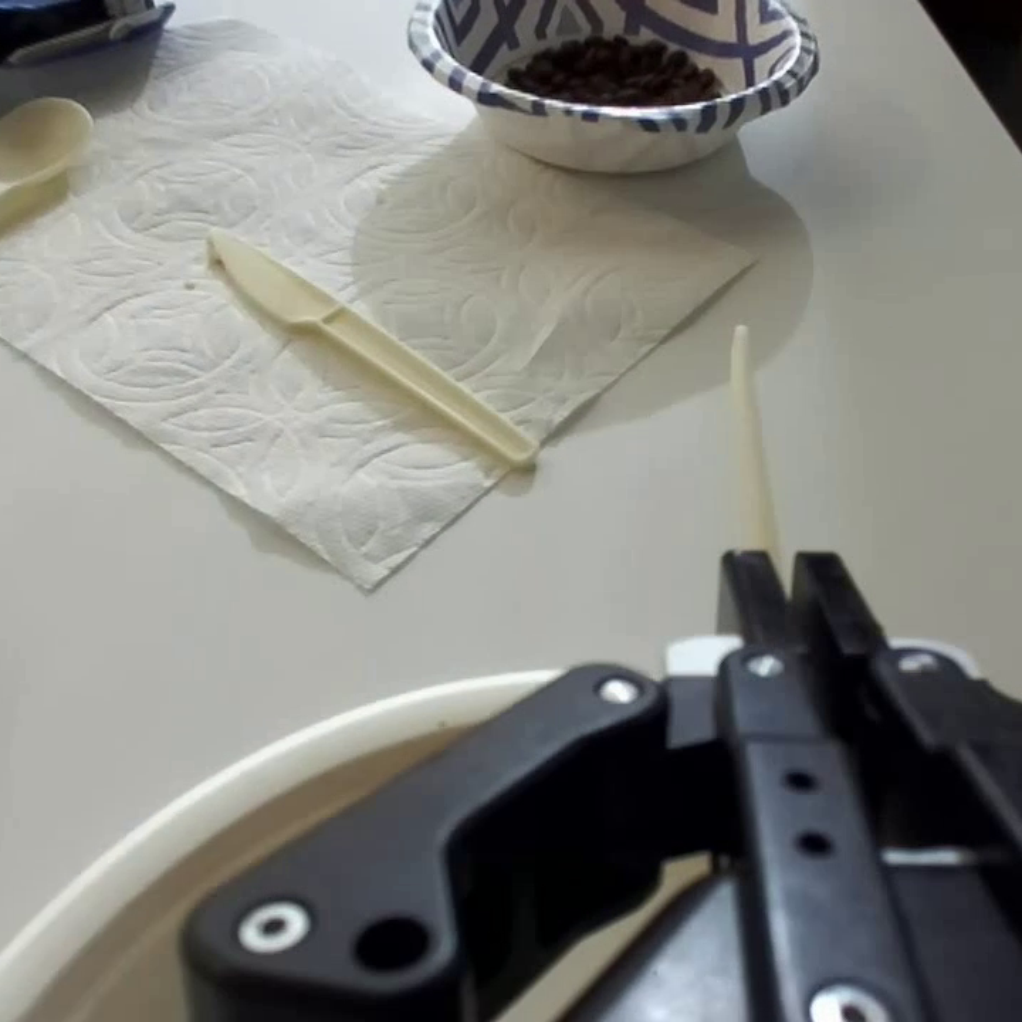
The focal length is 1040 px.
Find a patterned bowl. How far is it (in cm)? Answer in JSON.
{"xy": [615, 144], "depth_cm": 35.0}
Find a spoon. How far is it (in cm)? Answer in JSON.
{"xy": [34, 139], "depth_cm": 36.0}
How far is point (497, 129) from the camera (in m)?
0.374
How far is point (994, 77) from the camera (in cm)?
106.6
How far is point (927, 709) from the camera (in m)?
0.118
